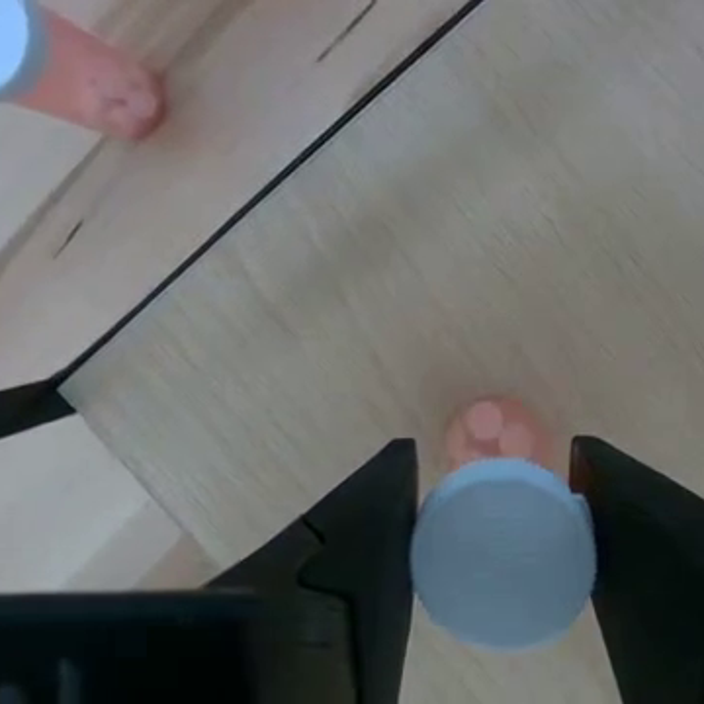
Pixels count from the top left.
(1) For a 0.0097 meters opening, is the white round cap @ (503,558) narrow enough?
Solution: no
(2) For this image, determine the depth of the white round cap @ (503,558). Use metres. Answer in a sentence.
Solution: The camera sees the white round cap @ (503,558) at a depth of 0.082 meters.
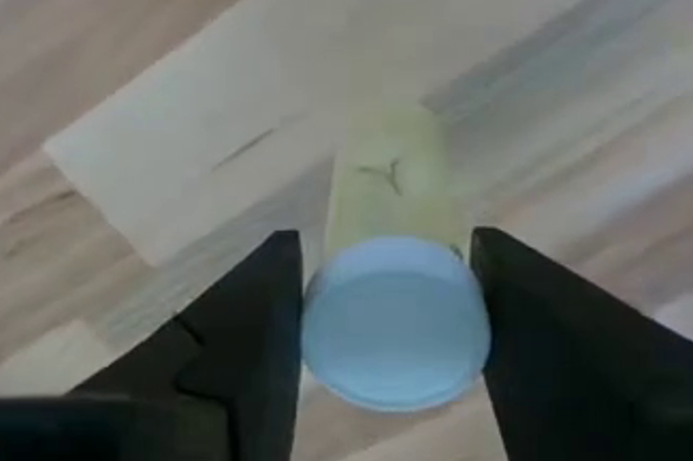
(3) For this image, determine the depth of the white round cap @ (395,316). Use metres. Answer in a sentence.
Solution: The camera sees the white round cap @ (395,316) at a depth of 0.088 meters.
